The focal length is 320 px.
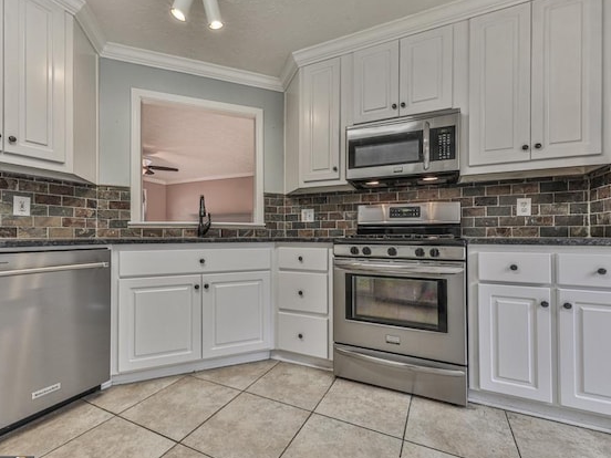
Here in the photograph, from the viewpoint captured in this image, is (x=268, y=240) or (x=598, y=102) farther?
(x=268, y=240)

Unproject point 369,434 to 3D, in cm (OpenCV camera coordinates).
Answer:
(29, 92, 148)

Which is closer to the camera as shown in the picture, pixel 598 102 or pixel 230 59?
pixel 598 102

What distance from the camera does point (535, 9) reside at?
1.71m

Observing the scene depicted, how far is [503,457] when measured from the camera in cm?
132

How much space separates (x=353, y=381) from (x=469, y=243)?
3.55 feet

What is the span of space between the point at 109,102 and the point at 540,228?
299cm

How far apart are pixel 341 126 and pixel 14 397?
229 centimetres

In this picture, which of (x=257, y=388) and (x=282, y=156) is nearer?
(x=257, y=388)

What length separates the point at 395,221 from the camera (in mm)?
2278

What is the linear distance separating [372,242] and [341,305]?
455mm

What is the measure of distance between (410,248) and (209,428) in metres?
1.35

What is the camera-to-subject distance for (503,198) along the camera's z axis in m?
2.06

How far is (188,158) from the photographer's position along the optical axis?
6.15m

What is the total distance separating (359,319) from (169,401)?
1.15m

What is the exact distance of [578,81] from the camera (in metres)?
1.65

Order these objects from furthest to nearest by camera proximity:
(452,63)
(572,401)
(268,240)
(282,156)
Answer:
(282,156), (268,240), (452,63), (572,401)

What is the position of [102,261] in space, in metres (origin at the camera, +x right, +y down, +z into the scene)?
(-1.16, 0.18, 1.86)

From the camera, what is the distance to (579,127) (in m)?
1.66

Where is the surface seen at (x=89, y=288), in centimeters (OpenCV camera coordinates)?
(-119, 32, 180)

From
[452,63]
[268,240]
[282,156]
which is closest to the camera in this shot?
[452,63]

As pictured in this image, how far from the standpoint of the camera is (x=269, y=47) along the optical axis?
2.28m

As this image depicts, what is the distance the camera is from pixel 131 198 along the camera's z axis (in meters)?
2.34
